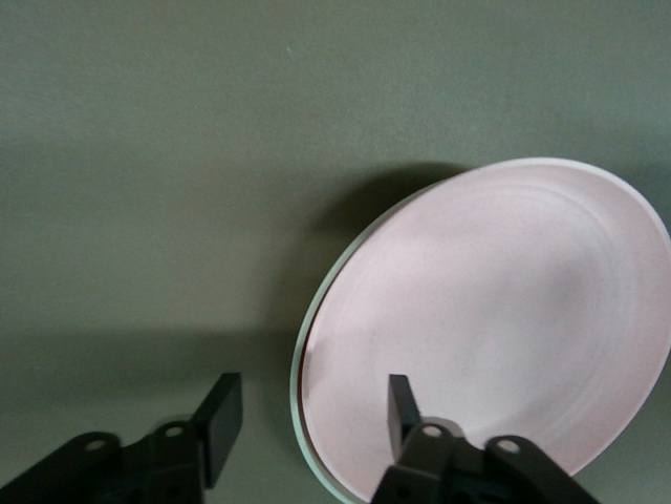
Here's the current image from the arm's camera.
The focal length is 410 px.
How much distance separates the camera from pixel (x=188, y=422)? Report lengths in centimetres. 12.0 cm
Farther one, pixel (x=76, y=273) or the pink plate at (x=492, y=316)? The pink plate at (x=492, y=316)
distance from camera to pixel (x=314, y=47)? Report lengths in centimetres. 17.3 cm
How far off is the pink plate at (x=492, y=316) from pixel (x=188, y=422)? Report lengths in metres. 0.163 m
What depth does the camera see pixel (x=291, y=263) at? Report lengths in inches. 7.7 in
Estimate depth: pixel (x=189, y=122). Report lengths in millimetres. 168 mm
